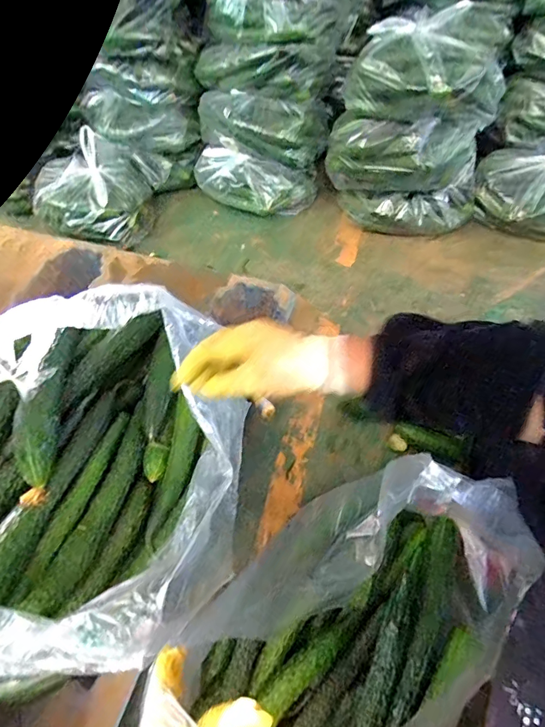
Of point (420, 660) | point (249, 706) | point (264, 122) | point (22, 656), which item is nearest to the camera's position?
point (249, 706)

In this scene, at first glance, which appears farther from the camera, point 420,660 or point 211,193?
point 211,193

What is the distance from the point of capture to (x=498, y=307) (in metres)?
0.978

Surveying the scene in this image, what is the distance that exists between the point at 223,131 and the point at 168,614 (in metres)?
1.136

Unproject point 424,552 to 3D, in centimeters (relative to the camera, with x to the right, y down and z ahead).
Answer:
(20.4, 25.4, 58.1)

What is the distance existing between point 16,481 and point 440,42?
3.757 feet

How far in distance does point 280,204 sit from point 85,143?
0.556 metres

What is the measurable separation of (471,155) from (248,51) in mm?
615

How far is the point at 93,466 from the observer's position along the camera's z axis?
0.536 m

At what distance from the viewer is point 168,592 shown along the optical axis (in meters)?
0.400

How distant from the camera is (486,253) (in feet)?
3.733

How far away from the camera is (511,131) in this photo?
1.179 m

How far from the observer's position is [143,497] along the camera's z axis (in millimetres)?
546

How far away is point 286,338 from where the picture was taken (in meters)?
0.403

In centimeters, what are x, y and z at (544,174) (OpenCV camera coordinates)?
(69.4, -48.2, 110.3)

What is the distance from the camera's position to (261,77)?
3.642ft

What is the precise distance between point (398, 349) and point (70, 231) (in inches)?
42.14

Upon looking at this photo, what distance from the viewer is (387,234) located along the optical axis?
1.172 meters

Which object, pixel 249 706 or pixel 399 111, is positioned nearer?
pixel 249 706

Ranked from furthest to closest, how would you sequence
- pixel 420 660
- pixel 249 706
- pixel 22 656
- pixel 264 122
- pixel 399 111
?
1. pixel 264 122
2. pixel 399 111
3. pixel 420 660
4. pixel 22 656
5. pixel 249 706

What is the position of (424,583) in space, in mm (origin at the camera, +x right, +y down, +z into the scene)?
(198, 285, 561)

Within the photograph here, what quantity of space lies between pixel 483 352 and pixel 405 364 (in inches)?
2.45

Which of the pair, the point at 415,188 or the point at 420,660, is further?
the point at 415,188
